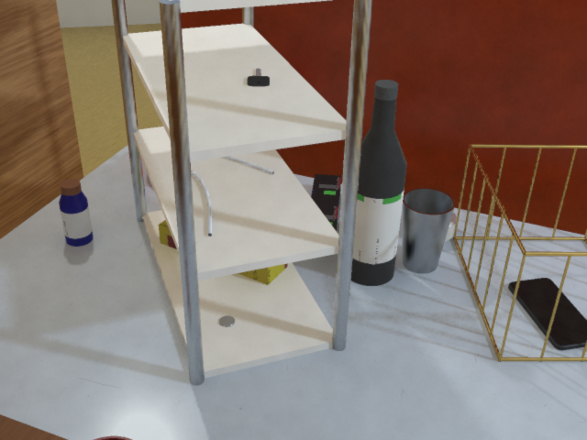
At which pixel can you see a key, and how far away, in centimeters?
[258,80], 88.3 centimeters

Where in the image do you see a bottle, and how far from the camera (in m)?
[75,214], 1.097 m

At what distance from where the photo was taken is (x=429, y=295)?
3.415 ft

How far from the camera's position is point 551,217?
1370 millimetres

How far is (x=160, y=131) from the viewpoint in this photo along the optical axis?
111.1cm

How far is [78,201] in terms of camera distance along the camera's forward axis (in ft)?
3.586

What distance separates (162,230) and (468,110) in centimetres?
61.1

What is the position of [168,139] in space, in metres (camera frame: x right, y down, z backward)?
(-0.190, -0.122, -1.087)

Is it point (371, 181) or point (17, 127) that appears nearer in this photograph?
point (371, 181)

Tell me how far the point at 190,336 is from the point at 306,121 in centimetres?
28.5

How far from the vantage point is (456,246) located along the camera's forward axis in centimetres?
114.2

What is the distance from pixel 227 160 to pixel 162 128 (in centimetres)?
15.0

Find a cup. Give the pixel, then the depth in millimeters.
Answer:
[425, 227], 1031 millimeters

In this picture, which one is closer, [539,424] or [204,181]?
[539,424]

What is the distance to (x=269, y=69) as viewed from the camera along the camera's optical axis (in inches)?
36.38

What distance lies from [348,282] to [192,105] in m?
0.284

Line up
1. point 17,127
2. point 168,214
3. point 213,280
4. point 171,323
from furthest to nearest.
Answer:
point 17,127, point 213,280, point 171,323, point 168,214

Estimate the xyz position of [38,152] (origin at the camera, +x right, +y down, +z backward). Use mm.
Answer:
(-503, -133, -1411)

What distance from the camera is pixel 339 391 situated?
0.877 meters

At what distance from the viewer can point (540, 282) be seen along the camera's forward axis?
1059 mm
